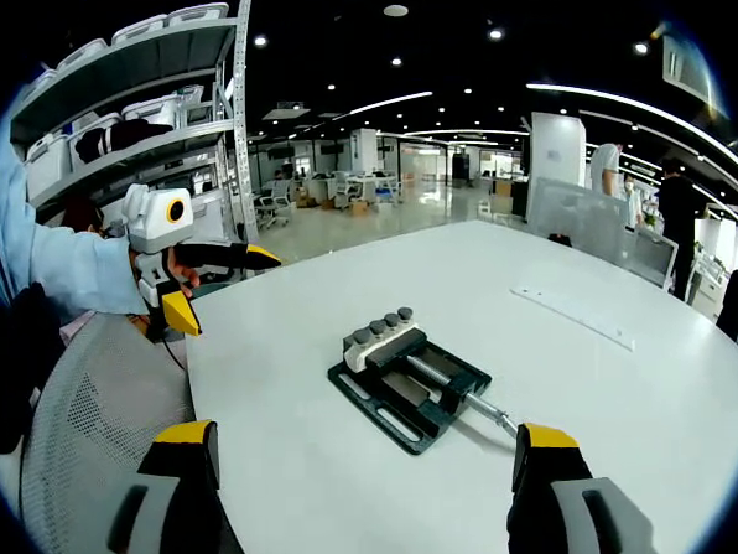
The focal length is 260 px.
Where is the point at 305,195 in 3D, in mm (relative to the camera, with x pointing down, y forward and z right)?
(-1760, 5281, -1351)

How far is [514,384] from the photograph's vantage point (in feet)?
0.859

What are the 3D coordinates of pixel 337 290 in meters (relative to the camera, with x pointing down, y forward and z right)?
(0.027, 0.508, -0.062)

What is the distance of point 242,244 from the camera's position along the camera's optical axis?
11.43 inches

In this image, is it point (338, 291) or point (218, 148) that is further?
point (218, 148)

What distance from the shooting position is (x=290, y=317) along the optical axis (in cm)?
42.2

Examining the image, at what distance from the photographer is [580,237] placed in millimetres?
801

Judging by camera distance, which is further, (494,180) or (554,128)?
(494,180)

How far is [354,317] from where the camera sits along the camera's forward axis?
417 mm

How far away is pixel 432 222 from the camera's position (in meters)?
4.041

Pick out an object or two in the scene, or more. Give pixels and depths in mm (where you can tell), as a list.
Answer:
- grey mesh chair (81,441)
- vise (420,397): 235 mm

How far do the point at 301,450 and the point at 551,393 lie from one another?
0.292 m

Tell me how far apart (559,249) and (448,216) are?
374.3 centimetres

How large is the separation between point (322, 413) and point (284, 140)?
20.296ft

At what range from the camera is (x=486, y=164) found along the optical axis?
17.232 ft

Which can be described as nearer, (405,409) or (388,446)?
(388,446)

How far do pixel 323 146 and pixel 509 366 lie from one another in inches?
244.55

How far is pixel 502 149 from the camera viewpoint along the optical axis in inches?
198.05
